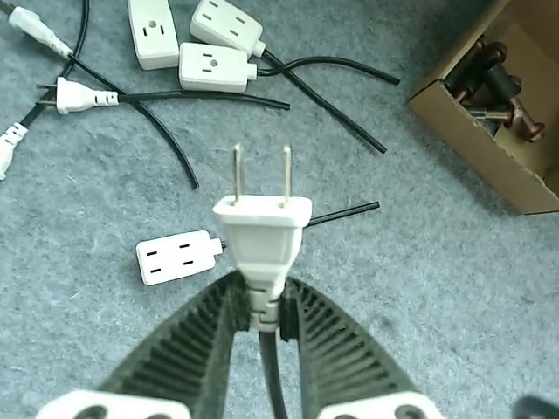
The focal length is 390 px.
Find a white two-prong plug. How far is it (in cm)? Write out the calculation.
Location: (265, 226)
Edges: (223, 224), (299, 246)
Size in pixels = sqrt((299 - 223)^2 + (246 - 224)^2) = 79 px
True size: about 2.0 cm
Depth = focal length * true size / size in pixels = 390 * 2.0 / 79 = 9.9 cm
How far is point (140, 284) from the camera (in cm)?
27.8
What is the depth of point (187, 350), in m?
0.086
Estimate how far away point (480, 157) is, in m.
0.330
